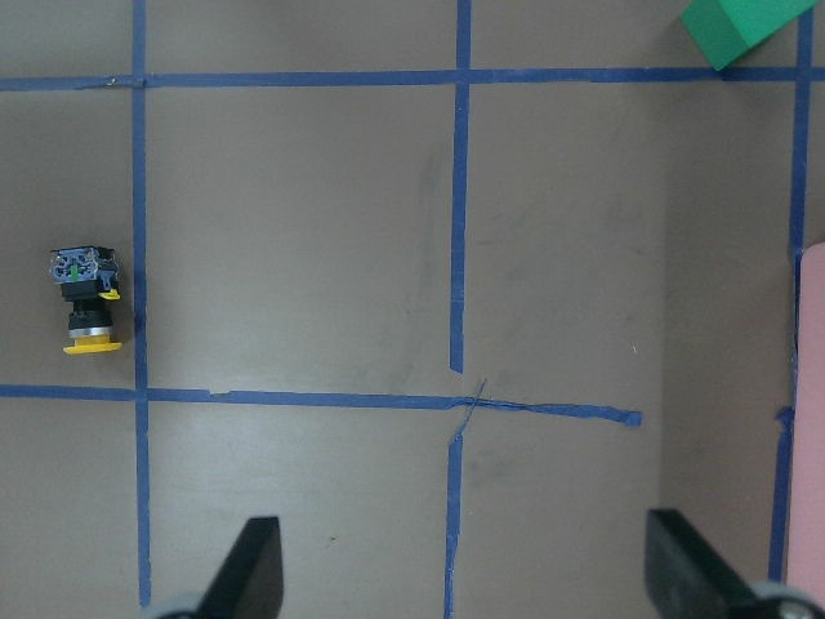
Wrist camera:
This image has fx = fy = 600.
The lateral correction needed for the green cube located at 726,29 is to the right.
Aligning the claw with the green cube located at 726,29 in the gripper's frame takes 18.1 centimetres to the right and 21.2 centimetres up.
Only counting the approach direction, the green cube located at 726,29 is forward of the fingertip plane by 23.8 centimetres.
